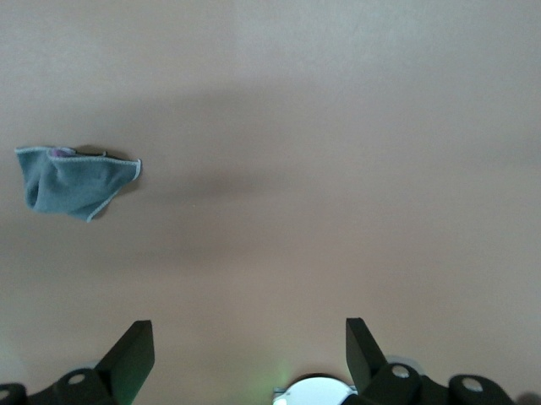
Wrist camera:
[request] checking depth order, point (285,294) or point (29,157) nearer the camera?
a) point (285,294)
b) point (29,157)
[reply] b
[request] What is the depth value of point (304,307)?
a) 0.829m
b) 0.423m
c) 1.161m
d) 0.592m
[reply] d
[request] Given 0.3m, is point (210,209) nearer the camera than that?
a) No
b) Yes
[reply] a
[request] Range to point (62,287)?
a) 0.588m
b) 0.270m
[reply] a
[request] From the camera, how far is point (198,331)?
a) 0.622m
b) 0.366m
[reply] a
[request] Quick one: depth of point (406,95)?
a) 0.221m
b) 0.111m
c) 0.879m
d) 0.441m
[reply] d
